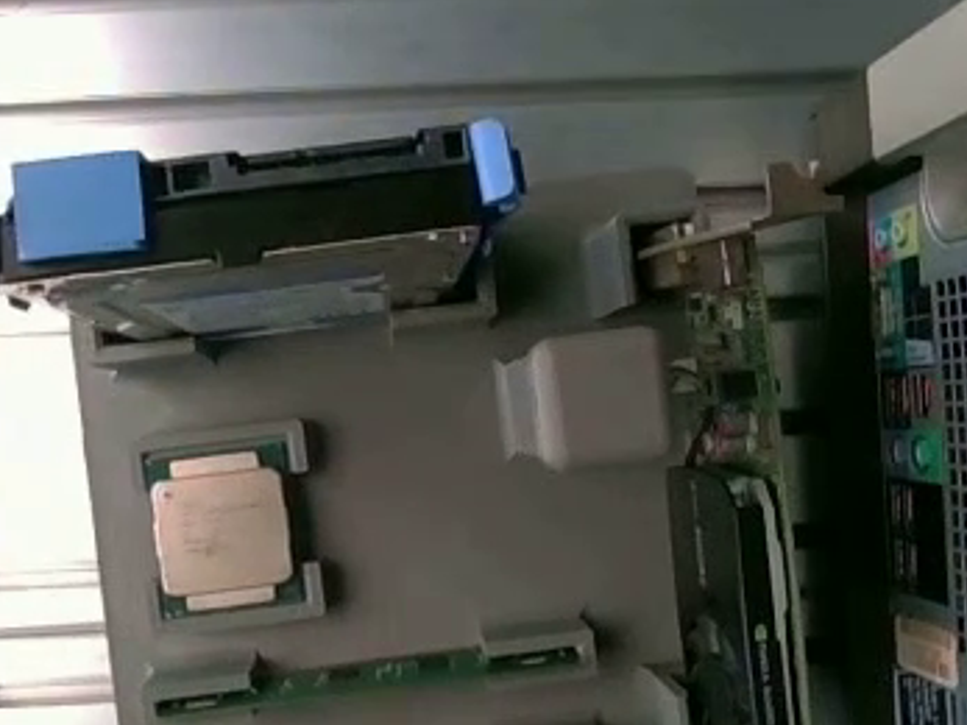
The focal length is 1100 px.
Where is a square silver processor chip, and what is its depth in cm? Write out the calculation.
Position in the image: (218, 520)
Edge pixels: (158, 542), (288, 530)
Size in pixels = sqrt((288 - 158)^2 + (542 - 530)^2) = 131 px
Physical size ≈ 4.2 cm
Distance = focal length * physical size / size in pixels = 1100 * 4.2 / 131 = 35.3 cm
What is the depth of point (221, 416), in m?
0.369
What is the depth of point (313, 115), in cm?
38.3
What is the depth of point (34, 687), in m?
0.378
